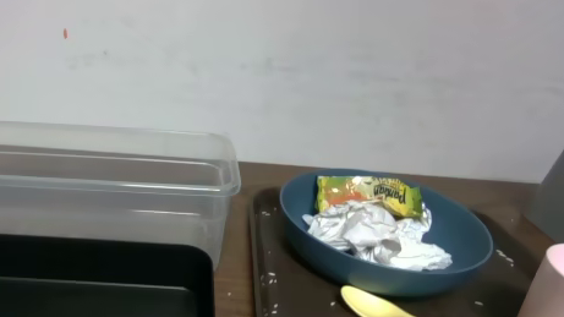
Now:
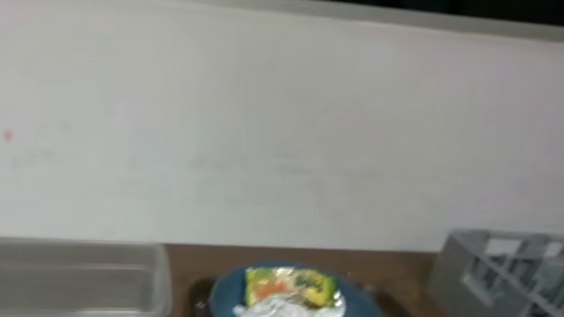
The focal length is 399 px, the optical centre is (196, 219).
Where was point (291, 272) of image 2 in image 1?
[369, 180]
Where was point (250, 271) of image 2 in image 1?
[322, 178]
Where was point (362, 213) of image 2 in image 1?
[451, 131]
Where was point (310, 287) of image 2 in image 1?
[391, 196]
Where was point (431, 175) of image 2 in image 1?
[544, 84]
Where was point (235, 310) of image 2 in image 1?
[304, 217]
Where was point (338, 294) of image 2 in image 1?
[423, 206]
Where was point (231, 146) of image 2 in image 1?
[304, 45]
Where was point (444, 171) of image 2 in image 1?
[562, 79]
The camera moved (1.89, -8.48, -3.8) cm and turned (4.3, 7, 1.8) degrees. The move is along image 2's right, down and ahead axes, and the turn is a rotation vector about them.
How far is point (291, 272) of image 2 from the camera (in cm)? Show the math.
Match in image 1: (369, 180)
Lens distortion: small
Without the rotation = (369, 180) rotated by (-4.3, -7, -1.8) degrees = (312, 207)
Shift in y = 207 - 272 = -65 px
Pixels from centre = 207 - 219 = -12 px
Depth = (focal length × move down - pixels from centre × move ahead) / shift = (399 × (-8.48) - (-12) × (-3.8)) / (-65) = (-3383.52 - 45.6) / (-65) = -3429.12 / (-65) = 52.8 cm
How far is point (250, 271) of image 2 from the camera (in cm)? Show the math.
Match in image 1: (322, 178)
Lens distortion: small
Without the rotation = (322, 178) rotated by (-4.3, -7, -1.8) degrees = (269, 206)
Shift in y = 206 - 271 = -65 px
Pixels from centre = 206 - 219 = -13 px
Depth = (focal length × move down - pixels from centre × move ahead) / shift = (399 × (-8.48) - (-13) × (-3.8)) / (-65) = (-3383.52 - 49.4) / (-65) = -3432.92 / (-65) = 52.8 cm
